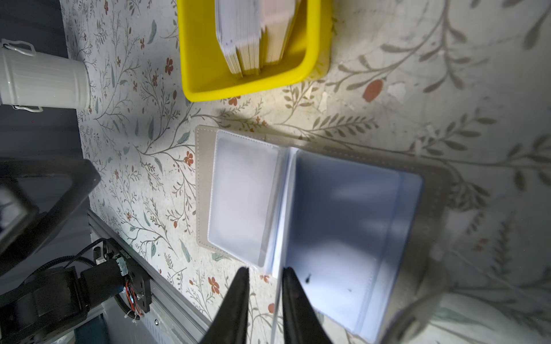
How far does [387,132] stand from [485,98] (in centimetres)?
3.5

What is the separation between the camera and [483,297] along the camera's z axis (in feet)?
0.279

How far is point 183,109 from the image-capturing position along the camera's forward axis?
204 mm

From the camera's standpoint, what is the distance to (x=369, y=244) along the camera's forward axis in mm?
105

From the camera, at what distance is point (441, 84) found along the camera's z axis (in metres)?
0.084

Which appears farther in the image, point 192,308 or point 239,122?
point 192,308

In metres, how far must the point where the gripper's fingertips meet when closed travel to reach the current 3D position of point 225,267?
0.118

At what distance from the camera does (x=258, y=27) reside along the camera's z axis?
3.35 inches

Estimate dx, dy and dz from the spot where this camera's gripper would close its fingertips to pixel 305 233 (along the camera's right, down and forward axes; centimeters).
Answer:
(2.6, -1.0, 3.1)

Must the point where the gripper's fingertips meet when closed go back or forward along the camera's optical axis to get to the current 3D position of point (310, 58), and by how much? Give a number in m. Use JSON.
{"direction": "back", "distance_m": 0.017}

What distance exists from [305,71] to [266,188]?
0.246 feet

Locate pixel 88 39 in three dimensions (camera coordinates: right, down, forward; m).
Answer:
(-0.331, -0.224, 0.358)

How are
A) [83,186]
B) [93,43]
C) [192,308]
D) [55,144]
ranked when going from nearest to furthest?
[83,186], [192,308], [93,43], [55,144]

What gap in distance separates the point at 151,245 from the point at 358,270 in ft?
1.021

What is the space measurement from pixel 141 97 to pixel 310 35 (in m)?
0.262

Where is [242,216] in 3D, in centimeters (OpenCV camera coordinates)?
(-1.8, 3.4, 14.6)

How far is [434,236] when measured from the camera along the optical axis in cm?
9.2

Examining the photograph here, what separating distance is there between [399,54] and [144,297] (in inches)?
17.33

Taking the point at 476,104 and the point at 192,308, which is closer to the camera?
the point at 476,104

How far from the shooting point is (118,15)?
0.268 m

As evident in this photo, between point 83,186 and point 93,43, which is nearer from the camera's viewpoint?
point 83,186

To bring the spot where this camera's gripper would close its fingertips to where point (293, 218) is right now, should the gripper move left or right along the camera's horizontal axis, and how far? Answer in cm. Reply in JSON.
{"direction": "right", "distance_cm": 1.9}

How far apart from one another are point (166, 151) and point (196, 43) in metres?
0.144

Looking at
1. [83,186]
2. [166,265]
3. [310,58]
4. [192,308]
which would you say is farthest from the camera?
[166,265]

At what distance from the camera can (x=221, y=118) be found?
0.561 ft

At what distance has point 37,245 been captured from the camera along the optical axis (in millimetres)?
128

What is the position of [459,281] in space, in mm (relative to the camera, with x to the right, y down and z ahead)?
(89, 49, 89)
